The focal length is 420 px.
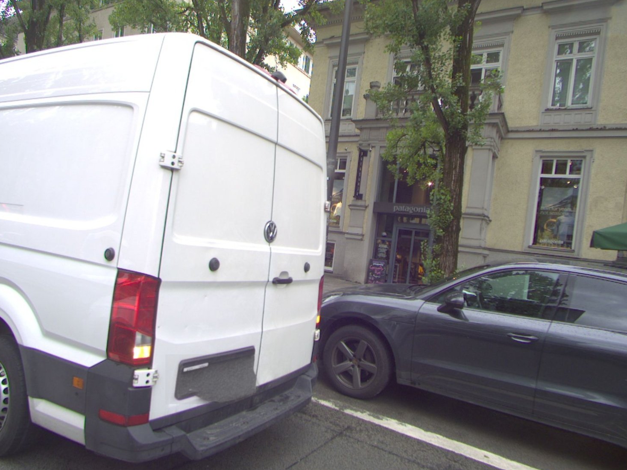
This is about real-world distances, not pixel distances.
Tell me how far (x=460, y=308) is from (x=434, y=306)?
0.30m

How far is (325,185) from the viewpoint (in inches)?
135

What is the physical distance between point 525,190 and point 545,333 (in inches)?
467

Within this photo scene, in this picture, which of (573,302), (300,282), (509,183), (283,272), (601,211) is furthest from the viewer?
(509,183)

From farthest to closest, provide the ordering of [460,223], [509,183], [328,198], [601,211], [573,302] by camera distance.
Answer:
[509,183]
[601,211]
[460,223]
[573,302]
[328,198]

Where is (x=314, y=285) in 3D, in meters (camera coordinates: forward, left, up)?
(3.31, -0.01, -0.39)

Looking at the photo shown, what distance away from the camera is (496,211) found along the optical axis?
14.5 meters

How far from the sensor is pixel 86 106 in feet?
7.87

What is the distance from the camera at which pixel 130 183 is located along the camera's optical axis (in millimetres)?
2109

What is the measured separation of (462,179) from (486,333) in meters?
5.60

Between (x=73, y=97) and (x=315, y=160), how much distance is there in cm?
164

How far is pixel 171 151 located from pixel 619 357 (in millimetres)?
3566

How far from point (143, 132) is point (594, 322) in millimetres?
3644

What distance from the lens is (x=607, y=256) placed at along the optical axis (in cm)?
1291

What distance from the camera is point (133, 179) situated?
2114 mm

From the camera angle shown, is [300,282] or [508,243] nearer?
[300,282]

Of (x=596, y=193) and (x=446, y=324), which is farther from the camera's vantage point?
(x=596, y=193)

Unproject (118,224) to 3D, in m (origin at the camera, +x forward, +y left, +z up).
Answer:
(2.08, 0.98, 0.05)

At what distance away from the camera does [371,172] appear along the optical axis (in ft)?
49.6

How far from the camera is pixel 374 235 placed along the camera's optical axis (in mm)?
15182

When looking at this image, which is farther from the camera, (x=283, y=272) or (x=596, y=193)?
(x=596, y=193)

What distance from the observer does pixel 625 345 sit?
336cm

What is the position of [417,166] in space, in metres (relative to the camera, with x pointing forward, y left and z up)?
(10.67, -2.60, 1.64)
